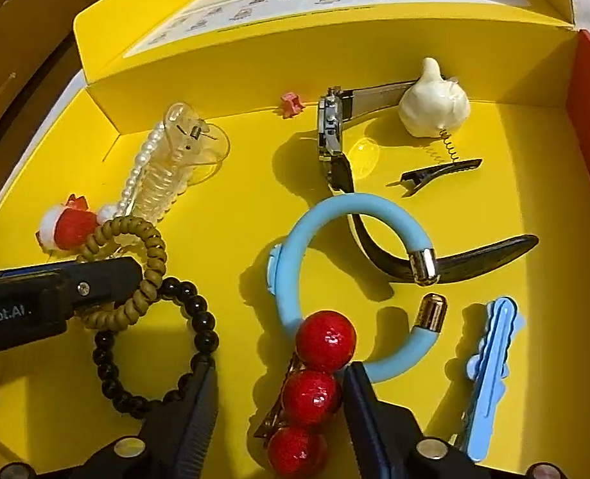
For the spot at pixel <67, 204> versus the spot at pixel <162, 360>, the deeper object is the spot at pixel <67, 204>.
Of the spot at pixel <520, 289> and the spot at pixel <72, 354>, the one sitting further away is the spot at pixel <72, 354>.
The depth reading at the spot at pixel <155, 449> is seven centimetres.
